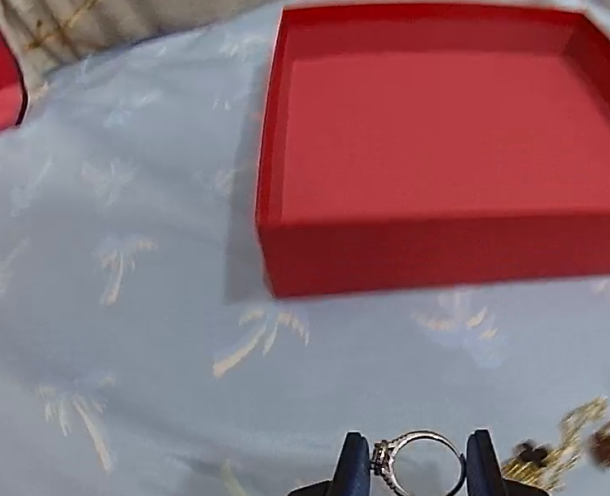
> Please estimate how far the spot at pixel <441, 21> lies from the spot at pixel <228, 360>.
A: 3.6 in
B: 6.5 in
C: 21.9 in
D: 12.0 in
D
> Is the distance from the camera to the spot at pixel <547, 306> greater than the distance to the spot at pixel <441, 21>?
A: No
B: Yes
A
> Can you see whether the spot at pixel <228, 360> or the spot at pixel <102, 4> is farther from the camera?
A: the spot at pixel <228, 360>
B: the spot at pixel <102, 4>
B
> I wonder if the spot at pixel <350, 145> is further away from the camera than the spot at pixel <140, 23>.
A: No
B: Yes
A
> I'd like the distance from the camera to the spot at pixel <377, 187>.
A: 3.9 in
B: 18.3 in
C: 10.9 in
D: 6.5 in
C
